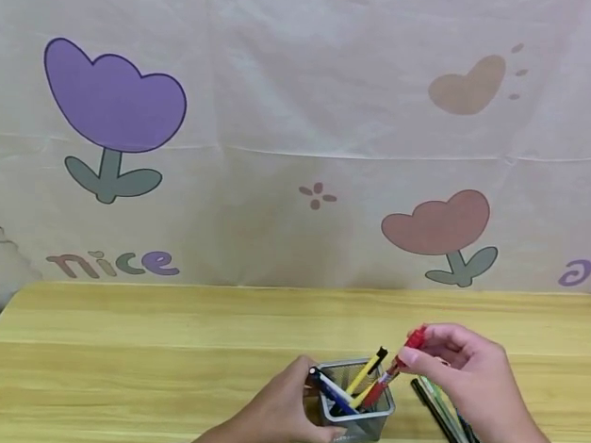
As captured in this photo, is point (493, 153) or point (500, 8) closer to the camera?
point (500, 8)

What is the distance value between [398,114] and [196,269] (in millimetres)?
412

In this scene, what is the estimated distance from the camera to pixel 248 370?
596 mm

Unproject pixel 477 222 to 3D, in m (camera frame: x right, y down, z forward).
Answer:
(0.258, 0.003, 0.618)

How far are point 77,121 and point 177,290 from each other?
0.335 meters

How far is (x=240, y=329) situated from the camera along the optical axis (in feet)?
2.156

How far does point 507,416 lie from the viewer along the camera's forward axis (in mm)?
362

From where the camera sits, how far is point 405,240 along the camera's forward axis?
0.643 metres

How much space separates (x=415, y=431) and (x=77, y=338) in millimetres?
498

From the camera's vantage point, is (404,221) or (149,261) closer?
(404,221)

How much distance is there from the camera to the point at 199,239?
2.127 ft

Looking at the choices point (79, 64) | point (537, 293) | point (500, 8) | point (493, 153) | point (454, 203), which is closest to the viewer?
point (500, 8)

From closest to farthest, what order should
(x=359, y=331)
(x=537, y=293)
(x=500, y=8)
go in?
(x=500, y=8) < (x=359, y=331) < (x=537, y=293)

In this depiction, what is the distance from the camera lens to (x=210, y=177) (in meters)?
0.560

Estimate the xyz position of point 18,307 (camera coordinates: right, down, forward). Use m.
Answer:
(-0.436, 0.152, 0.686)

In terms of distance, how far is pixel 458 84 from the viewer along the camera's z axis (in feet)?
1.531

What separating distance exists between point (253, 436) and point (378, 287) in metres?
0.373

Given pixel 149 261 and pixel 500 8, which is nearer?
pixel 500 8

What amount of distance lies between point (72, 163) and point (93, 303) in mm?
275

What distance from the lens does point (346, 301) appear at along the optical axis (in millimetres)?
718

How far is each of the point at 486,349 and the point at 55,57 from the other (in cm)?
52.2

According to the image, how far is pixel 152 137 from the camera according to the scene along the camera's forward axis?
0.517 metres

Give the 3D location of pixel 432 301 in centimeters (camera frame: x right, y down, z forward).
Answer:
(22.8, 14.9, 71.4)
